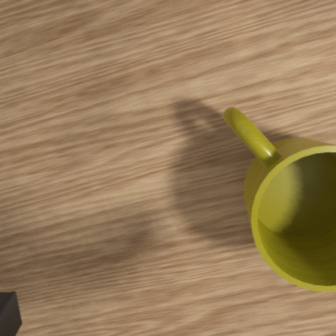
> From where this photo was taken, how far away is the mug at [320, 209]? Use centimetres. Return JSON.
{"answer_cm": 24.2}
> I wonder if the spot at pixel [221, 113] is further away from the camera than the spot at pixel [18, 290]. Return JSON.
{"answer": false}
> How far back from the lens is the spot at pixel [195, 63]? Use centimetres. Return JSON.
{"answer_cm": 24.7}
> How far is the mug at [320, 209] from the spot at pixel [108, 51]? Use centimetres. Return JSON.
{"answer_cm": 18.2}
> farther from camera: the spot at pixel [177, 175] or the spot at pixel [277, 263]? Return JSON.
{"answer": "spot at pixel [177, 175]"}
